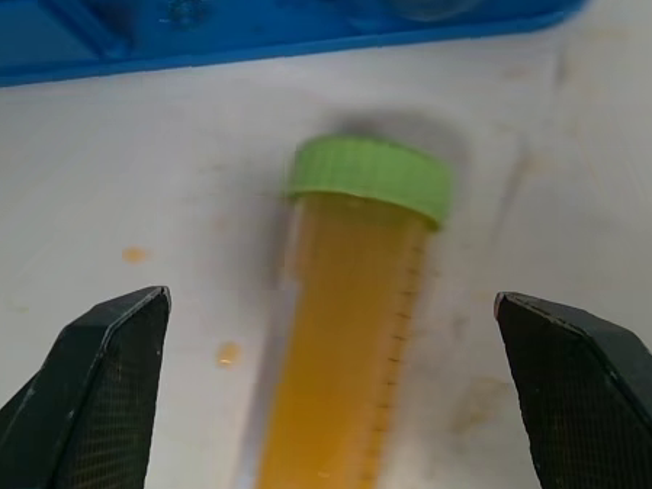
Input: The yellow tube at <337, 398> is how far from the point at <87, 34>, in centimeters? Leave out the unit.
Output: 12.5
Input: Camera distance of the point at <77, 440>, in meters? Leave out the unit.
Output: 0.060
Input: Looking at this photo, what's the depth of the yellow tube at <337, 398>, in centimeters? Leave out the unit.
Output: 11.8
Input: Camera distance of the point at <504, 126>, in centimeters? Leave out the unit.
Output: 14.5
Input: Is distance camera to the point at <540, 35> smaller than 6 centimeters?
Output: No
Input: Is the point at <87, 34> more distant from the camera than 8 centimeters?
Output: Yes
